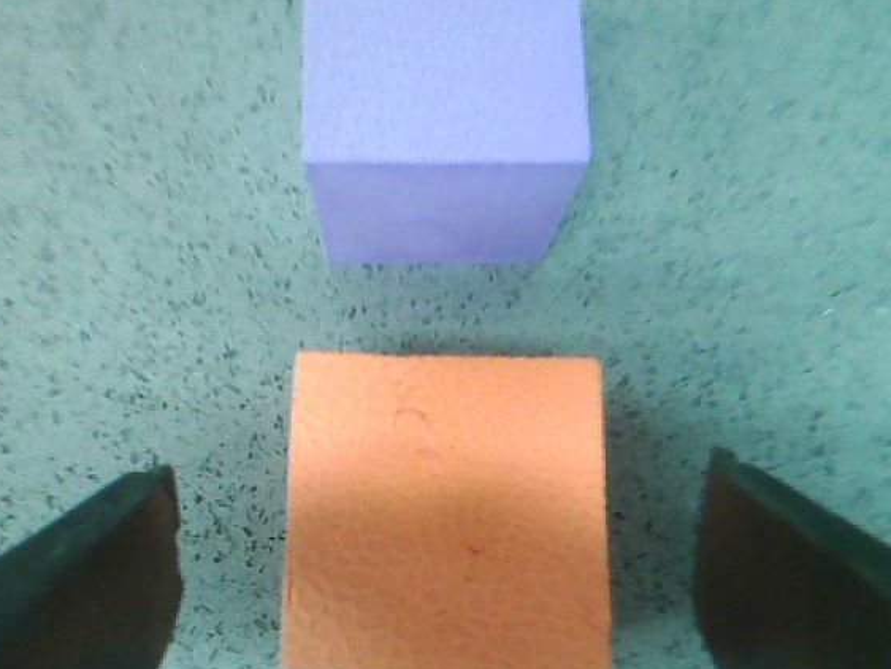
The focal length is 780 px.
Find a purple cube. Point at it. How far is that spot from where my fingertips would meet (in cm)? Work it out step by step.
Where the fingertips would meet: pixel (432, 562), depth ≈ 11.6 cm
Purple cube: pixel (446, 122), depth ≈ 16.0 cm
Ahead = object depth - fingertip depth = 16.0 - 11.6 = 4.4 cm
Right of the fingertips ≈ 0.3 cm
Down from the fingertips ≈ -7.8 cm
Distance = sqrt(ahead^2 + right^2 + down^2) = sqrt(4.4^2 + 0.3^2 + (-7.8)^2) = 9.0 cm
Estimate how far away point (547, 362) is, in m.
0.148
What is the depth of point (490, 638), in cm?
13.2
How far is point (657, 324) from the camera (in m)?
0.216
